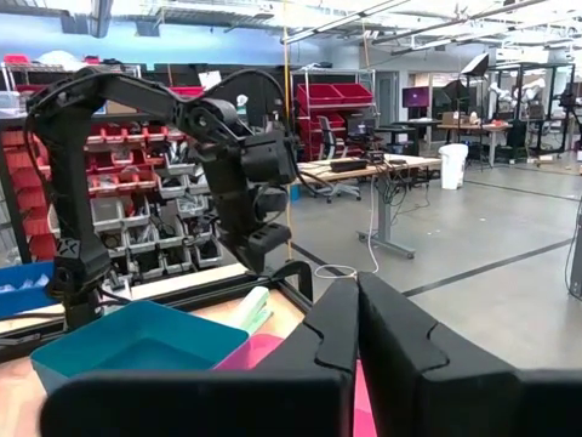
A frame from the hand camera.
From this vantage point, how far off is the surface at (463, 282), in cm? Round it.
I'd estimate 260 cm.

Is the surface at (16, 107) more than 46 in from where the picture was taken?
yes

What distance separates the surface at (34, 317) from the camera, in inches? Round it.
I'd say 30 in.

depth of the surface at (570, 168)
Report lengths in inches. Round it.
217 in, roughly.

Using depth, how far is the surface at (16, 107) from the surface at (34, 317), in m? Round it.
Roughly 2.16 m.

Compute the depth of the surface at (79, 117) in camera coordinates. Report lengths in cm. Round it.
Looks like 62 cm.

